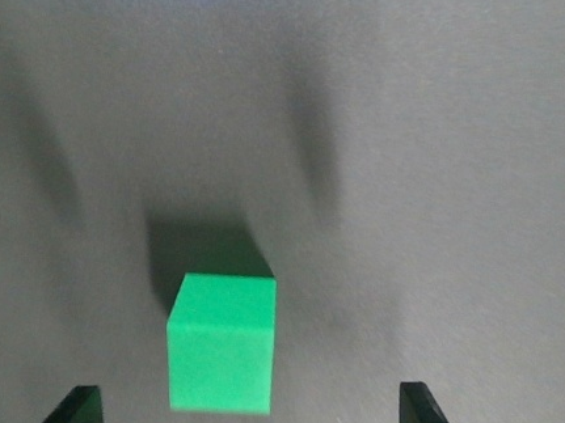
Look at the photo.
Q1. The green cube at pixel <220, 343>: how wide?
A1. 0.035 metres

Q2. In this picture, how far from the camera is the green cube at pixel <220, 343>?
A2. 0.166 metres

